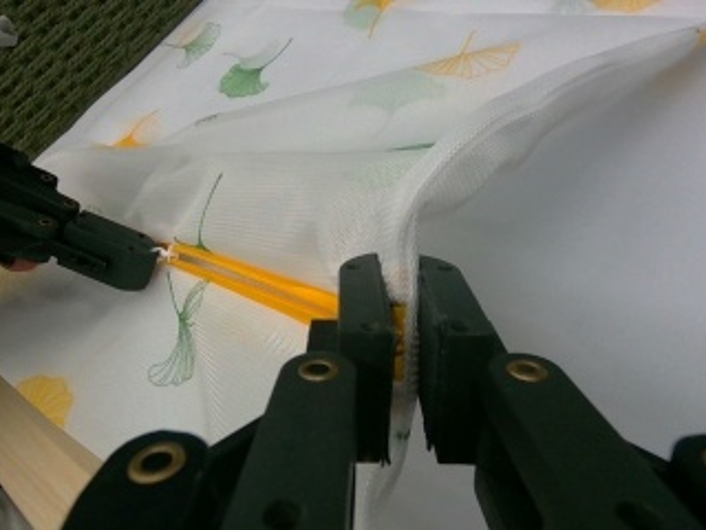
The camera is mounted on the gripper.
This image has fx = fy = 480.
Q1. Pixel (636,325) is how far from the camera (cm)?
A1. 14.8 cm

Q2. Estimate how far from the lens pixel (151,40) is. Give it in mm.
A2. 428 mm

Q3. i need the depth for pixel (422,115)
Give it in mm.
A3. 236 mm

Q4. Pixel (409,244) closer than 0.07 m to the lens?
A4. no

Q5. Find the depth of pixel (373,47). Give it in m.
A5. 0.291 m

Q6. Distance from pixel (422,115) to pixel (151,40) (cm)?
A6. 31.6 cm

